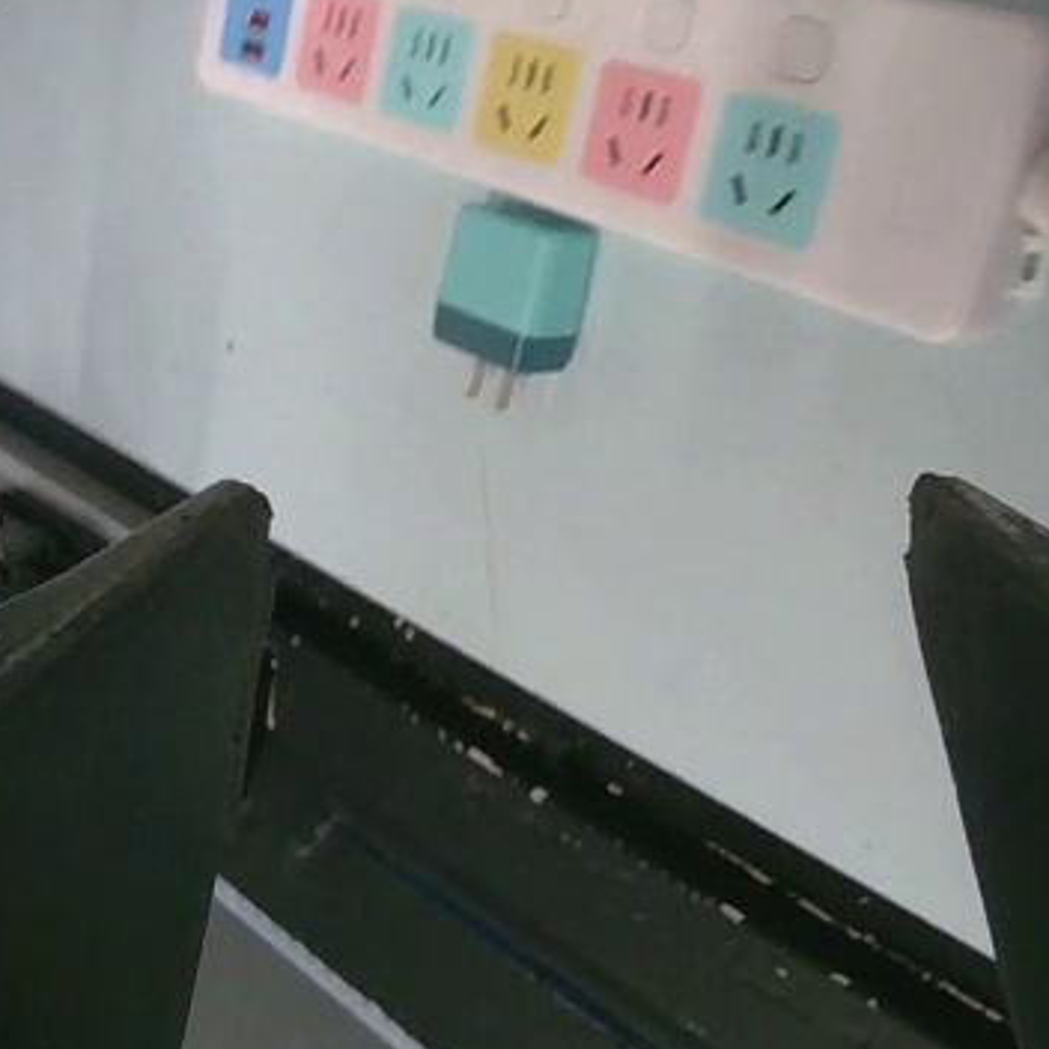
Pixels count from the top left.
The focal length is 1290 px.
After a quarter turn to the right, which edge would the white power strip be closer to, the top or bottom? Bottom
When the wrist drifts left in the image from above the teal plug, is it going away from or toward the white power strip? Away from
